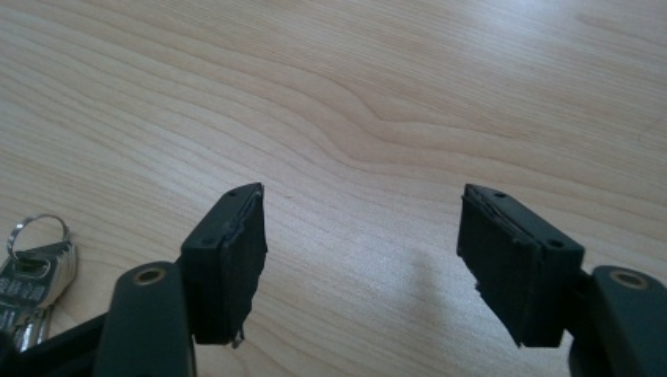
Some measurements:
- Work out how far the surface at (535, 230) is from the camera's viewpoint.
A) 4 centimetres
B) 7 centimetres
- B) 7 centimetres
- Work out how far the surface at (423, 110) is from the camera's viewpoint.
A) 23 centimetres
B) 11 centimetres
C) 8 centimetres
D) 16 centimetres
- D) 16 centimetres
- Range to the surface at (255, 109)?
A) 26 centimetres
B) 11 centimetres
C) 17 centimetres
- C) 17 centimetres
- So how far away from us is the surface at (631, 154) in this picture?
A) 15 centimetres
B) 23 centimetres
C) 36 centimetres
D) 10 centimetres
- A) 15 centimetres
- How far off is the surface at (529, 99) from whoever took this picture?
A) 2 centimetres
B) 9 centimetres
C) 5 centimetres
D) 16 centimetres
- D) 16 centimetres
